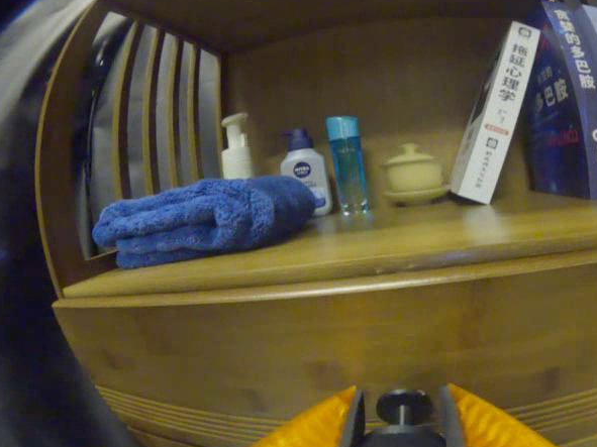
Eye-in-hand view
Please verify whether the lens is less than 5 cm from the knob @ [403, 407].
no
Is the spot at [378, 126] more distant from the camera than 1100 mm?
no
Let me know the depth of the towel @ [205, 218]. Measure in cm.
23.0 cm
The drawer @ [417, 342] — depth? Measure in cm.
12.2 cm
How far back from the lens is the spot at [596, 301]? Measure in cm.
9.6 cm
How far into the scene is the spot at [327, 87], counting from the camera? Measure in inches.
19.4 in
